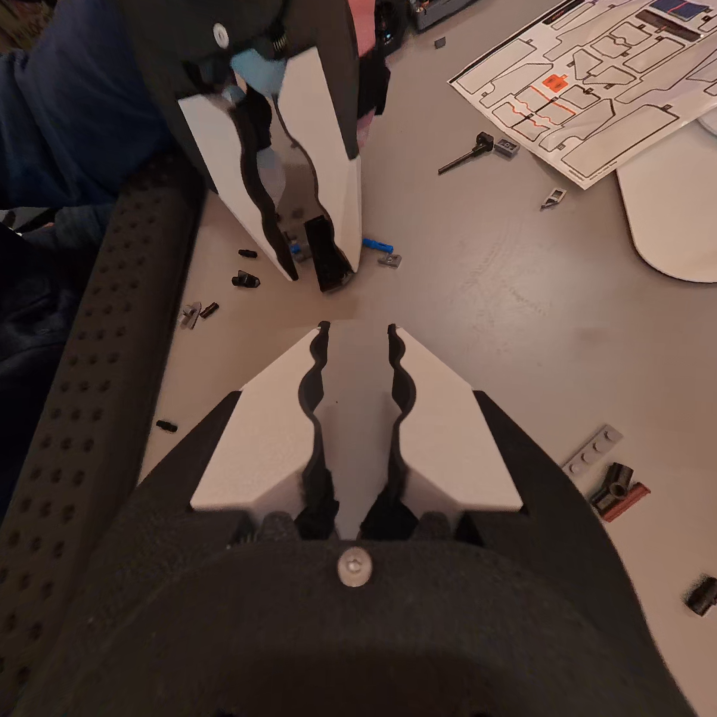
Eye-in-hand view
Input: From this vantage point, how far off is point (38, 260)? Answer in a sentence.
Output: Measured from the camera, point (38, 260) is 13.7 in away.
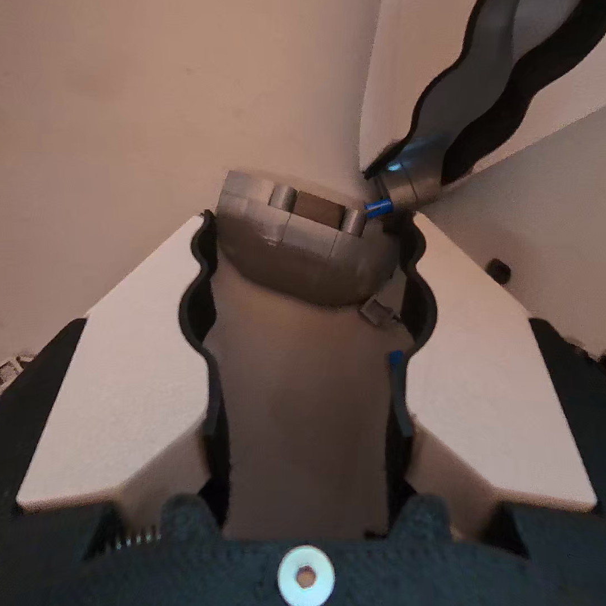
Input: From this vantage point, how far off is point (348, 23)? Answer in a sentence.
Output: Measured from the camera, point (348, 23) is 6.1 in away.
